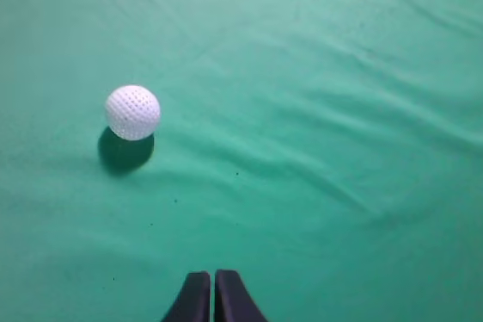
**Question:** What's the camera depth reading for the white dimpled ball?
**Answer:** 28.8 cm

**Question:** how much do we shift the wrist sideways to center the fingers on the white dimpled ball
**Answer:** left 5.5 cm

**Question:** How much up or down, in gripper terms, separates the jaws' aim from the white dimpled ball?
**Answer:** up 2.3 cm

